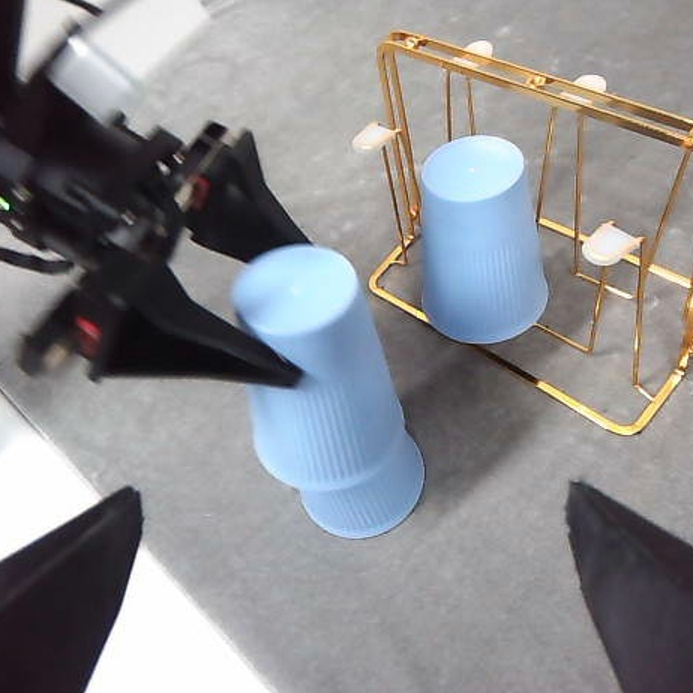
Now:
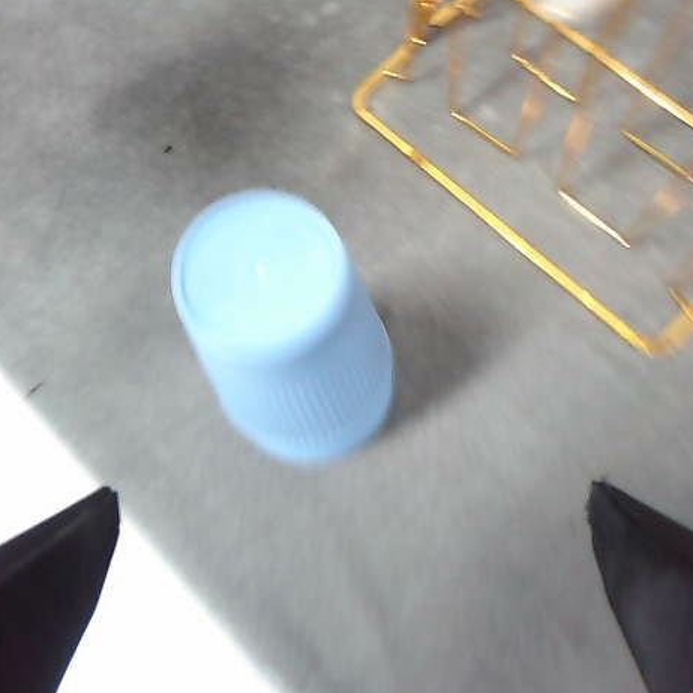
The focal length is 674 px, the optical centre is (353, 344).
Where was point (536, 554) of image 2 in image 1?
[552, 614]
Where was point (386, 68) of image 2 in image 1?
[391, 258]
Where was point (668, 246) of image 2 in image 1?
[628, 352]
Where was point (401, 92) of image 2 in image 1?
[403, 273]
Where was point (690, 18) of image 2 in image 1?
[620, 188]
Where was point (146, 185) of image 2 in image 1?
hidden
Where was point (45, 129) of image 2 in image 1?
hidden
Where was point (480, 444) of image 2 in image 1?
[494, 527]
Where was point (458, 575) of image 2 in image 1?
[486, 639]
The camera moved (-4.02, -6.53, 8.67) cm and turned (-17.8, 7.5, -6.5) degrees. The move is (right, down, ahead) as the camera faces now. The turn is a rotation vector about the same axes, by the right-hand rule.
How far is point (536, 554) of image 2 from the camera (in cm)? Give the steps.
Match in image 1: (552, 614)
Lens distortion: small
Without the rotation = (552, 614) rotated by (17.8, -7.5, 6.5) degrees = (431, 401)
Disparity in y = 401 - 554 = -153 px
Pixels from centre = 401 - 344 = 57 px
Depth = (focal length * move down - pixels from centre * move ahead) / disparity = (674 * (-6.53) - 57 * 8.67) / (-153) = (-4401.22 - 494.19) / (-153) = -4895.41 / (-153) = 32.0 cm
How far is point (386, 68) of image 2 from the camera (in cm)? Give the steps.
Match in image 1: (391, 258)
Lens distortion: small
Without the rotation = (391, 258) rotated by (17.8, -7.5, 6.5) degrees = (325, 29)
Disparity in x = 325 - 386 = -61 px
Pixels from centre = 325 - 353 = -28 px
Depth = (focal length * move right - pixels from centre * move ahead) / disparity = (674 * (-4.02) - (-28) * 8.67) / (-61) = (-2709.48 - (-242.76)) / (-61) = -2466.72 / (-61) = 40.4 cm
